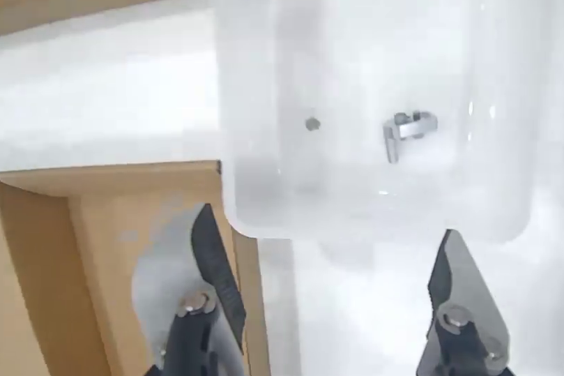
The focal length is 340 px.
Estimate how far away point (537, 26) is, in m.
0.253
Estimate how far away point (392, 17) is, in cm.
26.3
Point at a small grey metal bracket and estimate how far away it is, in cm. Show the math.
Pixel: (404, 126)
Edges: (385, 147), (427, 112)
Span in pixels = √((427 - 385)² + (147 - 112)²) = 55 px
True span ≈ 4.4 cm
Distance = focal length · true span / span in pixels = 340 · 4.4 / 55 = 27.2 cm
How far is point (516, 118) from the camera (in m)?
0.273
